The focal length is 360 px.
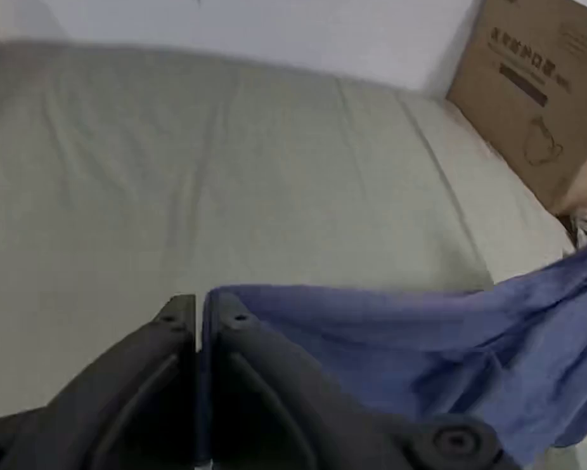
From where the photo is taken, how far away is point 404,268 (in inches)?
20.70

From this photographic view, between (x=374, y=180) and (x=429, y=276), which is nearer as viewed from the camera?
(x=429, y=276)

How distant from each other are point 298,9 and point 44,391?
1006mm

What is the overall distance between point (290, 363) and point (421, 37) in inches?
47.37

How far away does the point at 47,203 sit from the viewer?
0.396 metres

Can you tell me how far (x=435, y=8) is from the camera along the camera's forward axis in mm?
946

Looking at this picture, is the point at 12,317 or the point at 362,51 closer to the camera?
the point at 12,317

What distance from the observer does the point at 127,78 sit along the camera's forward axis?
67.0 centimetres

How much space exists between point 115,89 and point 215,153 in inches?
11.24

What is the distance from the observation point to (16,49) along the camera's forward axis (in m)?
0.639

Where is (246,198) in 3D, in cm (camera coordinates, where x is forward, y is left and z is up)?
(52.5, 6.9, 5.3)

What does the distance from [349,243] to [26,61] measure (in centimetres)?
81.9

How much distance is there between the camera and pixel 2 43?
25.43 inches

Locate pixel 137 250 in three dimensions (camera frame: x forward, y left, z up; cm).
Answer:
(40.5, 18.3, -2.4)

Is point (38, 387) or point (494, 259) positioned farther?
point (494, 259)

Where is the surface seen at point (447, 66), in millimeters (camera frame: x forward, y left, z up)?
(1113, -567, 541)

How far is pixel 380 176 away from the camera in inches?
26.50

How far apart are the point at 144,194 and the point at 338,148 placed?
395mm

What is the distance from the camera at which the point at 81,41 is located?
75.5 cm

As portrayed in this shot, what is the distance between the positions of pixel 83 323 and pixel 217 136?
15.95 inches

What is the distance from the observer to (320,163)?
0.646 m

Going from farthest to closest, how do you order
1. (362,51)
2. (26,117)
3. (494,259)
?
1. (362,51)
2. (494,259)
3. (26,117)

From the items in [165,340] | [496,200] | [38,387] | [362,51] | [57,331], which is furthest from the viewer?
[362,51]
